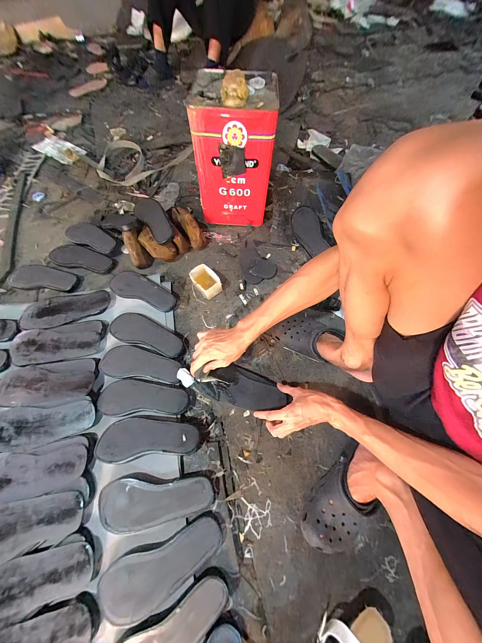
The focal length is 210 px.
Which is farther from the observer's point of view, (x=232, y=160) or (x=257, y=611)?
(x=232, y=160)

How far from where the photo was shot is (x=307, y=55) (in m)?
1.098

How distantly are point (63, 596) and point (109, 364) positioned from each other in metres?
0.436

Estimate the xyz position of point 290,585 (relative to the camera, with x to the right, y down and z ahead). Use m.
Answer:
(0.098, 0.520, 0.421)

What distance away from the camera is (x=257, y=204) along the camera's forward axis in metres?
0.755

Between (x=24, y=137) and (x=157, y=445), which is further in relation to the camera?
(x=24, y=137)

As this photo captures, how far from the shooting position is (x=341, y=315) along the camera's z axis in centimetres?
65.6

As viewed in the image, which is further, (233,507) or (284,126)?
(284,126)

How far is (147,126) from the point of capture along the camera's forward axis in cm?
110.5

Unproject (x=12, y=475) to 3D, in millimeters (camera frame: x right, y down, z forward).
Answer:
(-511, 344, 478)

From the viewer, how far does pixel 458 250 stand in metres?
0.170

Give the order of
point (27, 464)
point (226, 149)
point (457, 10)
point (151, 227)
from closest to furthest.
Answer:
point (27, 464), point (226, 149), point (151, 227), point (457, 10)

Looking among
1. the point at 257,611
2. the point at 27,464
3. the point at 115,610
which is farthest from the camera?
the point at 27,464

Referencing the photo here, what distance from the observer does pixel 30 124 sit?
1.149 metres

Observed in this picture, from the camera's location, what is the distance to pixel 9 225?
85.6 cm

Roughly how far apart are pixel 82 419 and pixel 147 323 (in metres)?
0.284

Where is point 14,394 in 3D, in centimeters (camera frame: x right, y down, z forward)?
(-58.6, 18.8, 55.2)

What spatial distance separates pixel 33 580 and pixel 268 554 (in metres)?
0.449

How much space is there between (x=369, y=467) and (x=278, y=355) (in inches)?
12.14

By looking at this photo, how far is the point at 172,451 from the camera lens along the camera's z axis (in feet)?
1.559

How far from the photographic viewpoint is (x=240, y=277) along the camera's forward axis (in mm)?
735

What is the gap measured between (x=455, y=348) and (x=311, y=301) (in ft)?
0.776

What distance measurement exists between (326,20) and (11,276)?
2.129 m
